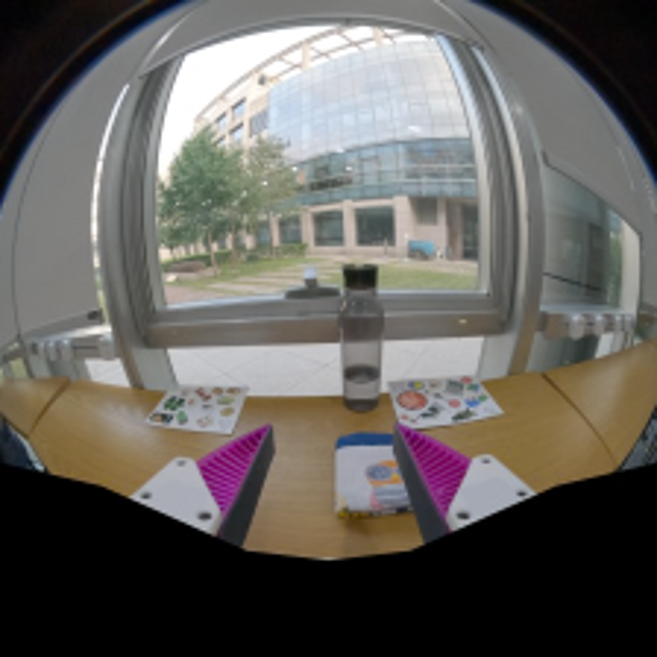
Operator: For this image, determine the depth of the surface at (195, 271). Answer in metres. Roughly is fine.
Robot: 0.62
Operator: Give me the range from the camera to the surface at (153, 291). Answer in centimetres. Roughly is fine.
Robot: 59
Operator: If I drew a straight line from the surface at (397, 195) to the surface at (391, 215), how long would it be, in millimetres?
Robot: 55
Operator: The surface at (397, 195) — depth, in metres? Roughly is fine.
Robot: 0.54
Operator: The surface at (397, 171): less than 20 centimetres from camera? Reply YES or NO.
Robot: NO
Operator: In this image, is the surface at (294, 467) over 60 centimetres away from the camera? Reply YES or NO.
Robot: NO
